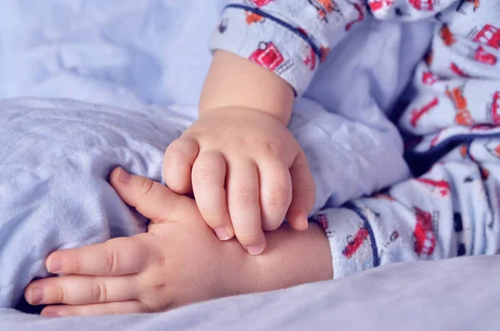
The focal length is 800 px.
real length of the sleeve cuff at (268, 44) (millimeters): 60
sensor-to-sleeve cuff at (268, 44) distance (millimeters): 446
